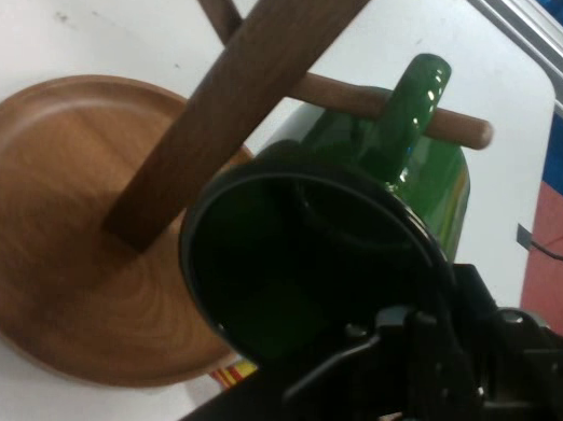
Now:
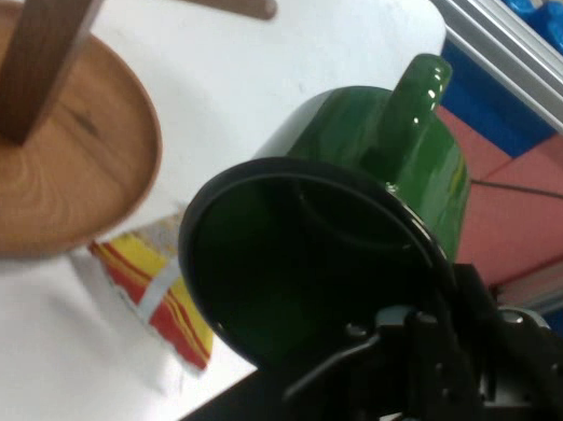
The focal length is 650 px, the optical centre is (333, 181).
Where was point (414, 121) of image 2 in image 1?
moved
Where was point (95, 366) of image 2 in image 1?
out of view
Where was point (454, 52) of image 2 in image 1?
hidden
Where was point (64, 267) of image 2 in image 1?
[182, 394]
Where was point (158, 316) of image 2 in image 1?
out of view
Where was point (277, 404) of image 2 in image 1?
on the gripper
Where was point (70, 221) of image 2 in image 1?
[192, 341]
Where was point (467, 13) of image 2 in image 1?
[561, 71]
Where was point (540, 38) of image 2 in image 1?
out of view
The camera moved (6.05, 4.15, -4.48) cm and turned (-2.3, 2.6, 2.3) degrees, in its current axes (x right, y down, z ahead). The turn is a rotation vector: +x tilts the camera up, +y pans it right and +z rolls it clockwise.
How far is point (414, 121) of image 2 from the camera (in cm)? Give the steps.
In image 1: it moved, so can't triangulate
Depth by eye ≈ 17.6 cm
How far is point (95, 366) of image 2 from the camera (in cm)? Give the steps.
In image 1: out of view, so can't triangulate
Depth by eye ≈ 31.7 cm
